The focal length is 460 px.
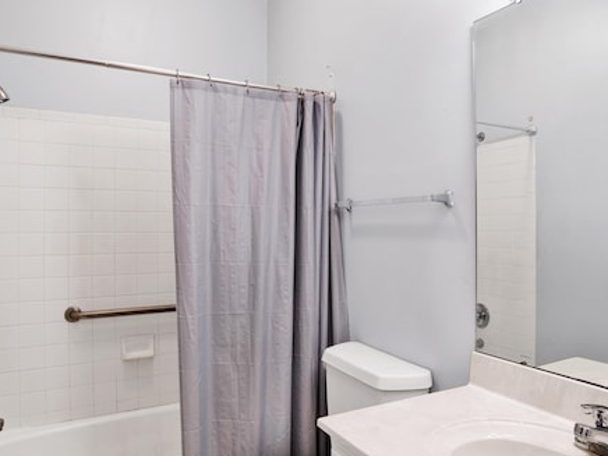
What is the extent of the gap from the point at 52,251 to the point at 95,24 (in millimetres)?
1138

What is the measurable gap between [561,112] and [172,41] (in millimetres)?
2050

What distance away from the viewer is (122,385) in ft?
7.62

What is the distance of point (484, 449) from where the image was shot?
963 mm

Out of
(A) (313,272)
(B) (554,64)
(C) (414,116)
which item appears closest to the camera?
(B) (554,64)

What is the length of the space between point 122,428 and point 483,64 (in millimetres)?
2211

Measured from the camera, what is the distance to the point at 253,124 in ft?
5.79

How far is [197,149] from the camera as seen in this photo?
5.45 ft

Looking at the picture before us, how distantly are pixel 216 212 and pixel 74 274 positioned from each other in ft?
3.25

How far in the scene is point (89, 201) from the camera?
2.27m

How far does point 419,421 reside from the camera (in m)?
1.03

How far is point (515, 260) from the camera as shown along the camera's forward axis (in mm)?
1193

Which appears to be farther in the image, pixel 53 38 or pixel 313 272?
pixel 53 38

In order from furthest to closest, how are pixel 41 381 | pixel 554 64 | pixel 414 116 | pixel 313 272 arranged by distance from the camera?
pixel 41 381 → pixel 313 272 → pixel 414 116 → pixel 554 64

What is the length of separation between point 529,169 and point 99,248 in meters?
1.96

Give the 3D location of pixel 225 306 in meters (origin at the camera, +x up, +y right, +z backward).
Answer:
(-0.29, -0.29, -1.71)

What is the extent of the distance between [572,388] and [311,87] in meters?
1.65

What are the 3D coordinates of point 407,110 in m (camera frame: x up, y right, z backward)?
(0.40, 0.36, -1.56)

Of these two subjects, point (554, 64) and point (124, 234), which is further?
point (124, 234)

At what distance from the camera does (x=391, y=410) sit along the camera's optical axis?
109 cm

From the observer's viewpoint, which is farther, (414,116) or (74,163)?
(74,163)

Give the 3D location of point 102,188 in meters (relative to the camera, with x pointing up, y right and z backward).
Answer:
(0.19, -1.00, -2.30)

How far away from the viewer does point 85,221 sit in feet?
7.42
